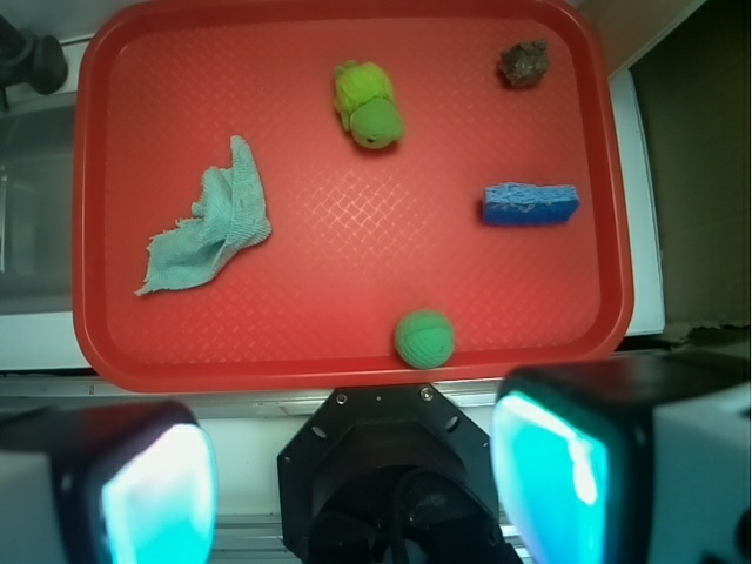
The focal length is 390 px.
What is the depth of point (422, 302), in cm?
29.0
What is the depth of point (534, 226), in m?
0.296
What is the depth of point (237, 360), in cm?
28.5
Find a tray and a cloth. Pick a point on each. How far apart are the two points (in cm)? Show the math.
Tray: at (353, 269), depth ≈ 29.0 cm
Cloth: at (213, 229), depth ≈ 26.5 cm
Gap across the image ≈ 9.9 cm
Depth gap = 29.0 - 26.5 = 2.5 cm
Total distance = √(gap across the image² + depth gap²) = √(9.9² + 2.5²) = 10.2 cm
